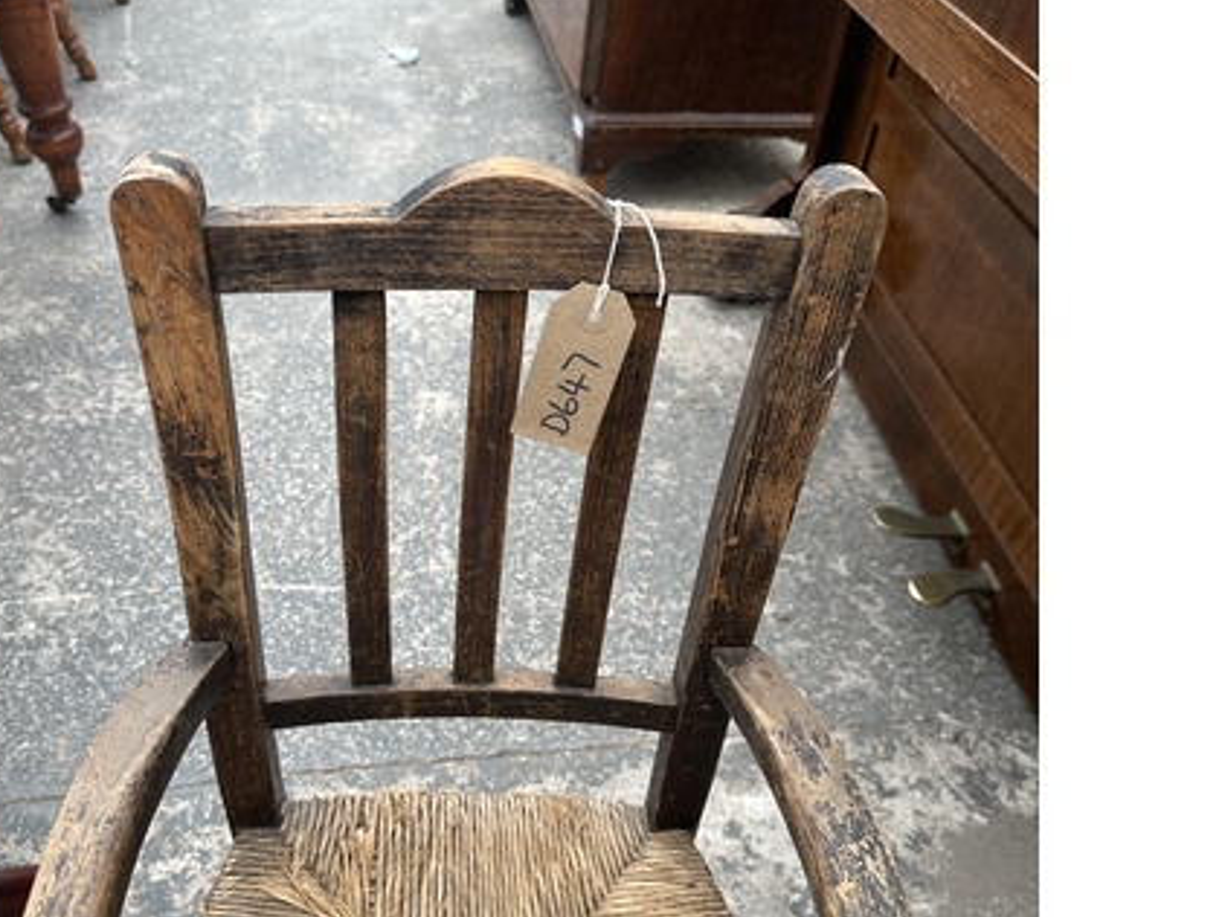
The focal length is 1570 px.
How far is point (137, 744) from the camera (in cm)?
71.8
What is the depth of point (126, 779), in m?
0.704
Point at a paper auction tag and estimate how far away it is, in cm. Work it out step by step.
Pixel: (573, 369)
Edges: (547, 442), (611, 291)
Span in the image = √((611 − 547)² + (442 − 291)²) = 164 px
Physical span ≈ 7.3 cm
Depth = focal length × physical span / span in the image = 1570 × 7.3 / 164 = 69.9 cm
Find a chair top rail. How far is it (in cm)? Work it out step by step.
Pixel: (497, 242)
Edges: (207, 236), (799, 248)
Span in the image = √((799 − 207)² + (248 − 236)²) = 592 px
Physical span ≈ 25.2 cm
Depth = focal length × physical span / span in the image = 1570 × 25.2 / 592 = 66.8 cm
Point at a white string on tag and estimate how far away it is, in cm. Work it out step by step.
Pixel: (613, 256)
Edges: (596, 320), (637, 204)
Span in the image = √((637 − 596)² + (320 − 204)²) = 123 px
Physical span ≈ 5.3 cm
Depth = focal length × physical span / span in the image = 1570 × 5.3 / 123 = 67.7 cm
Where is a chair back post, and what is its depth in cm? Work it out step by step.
Pixel: (198, 457)
Edges: (152, 155), (256, 822)
Span in the image = √((256 − 152)² + (822 − 155)²) = 675 px
Physical span ≈ 30.0 cm
Depth = focal length × physical span / span in the image = 1570 × 30.0 / 675 = 69.8 cm
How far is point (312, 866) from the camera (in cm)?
85.6
